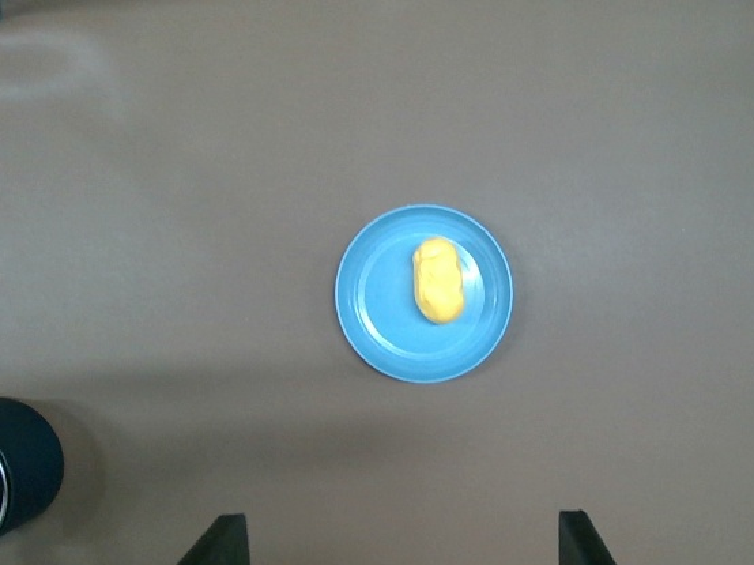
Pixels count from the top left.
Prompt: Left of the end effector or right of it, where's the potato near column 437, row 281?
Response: That's right.

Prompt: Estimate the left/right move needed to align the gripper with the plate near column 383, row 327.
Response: Roughly 4.9 centimetres left.

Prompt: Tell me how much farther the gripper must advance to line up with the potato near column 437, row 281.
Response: About 39.7 centimetres along the axis.

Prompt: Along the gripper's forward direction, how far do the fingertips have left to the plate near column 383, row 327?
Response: Approximately 44.3 centimetres.

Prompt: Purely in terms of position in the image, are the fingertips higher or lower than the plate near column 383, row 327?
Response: The fingertips are lower in the image.

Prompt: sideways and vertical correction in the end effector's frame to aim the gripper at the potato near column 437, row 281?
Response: Shift 1.3 centimetres right and 6.4 centimetres up.

